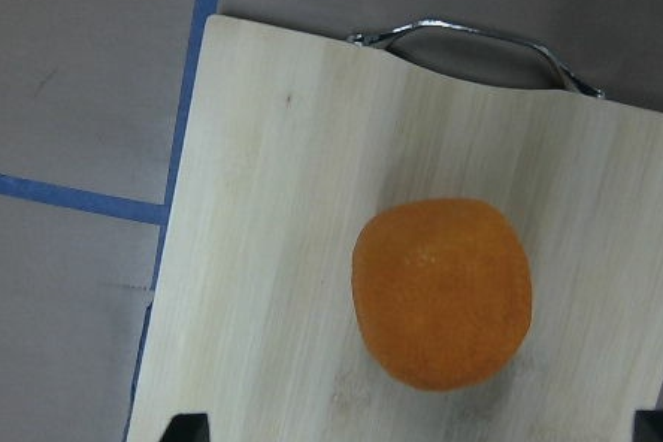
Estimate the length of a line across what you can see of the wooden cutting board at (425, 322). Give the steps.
Actual size ≈ 22.1 cm
Edges: (163, 265), (661, 375)
Size in pixels = √((661 - 163)² + (375 - 265)²) = 510 px
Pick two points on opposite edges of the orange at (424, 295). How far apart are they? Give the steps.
Actual size ≈ 6.3 cm
Edges: (355, 303), (530, 284)
Size in pixels = √((530 - 355)² + (303 - 284)²) = 176 px
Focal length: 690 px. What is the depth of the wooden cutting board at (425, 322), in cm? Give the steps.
Depth = focal length × actual size / size in pixels = 690 × 22.1 / 510 = 29.9 cm
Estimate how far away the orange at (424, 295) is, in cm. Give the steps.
Depth = focal length × actual size / size in pixels = 690 × 6.3 / 176 = 24.7 cm
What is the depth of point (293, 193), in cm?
28.8
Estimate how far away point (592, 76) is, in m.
0.28
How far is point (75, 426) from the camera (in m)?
0.32
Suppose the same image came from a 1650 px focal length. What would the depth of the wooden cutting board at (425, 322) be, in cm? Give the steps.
Depth = focal length × actual size / size in pixels = 1650 × 22.1 / 510 = 71.5 cm
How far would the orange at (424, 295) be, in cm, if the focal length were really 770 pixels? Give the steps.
Depth = focal length × actual size / size in pixels = 770 × 6.3 / 176 = 27.6 cm
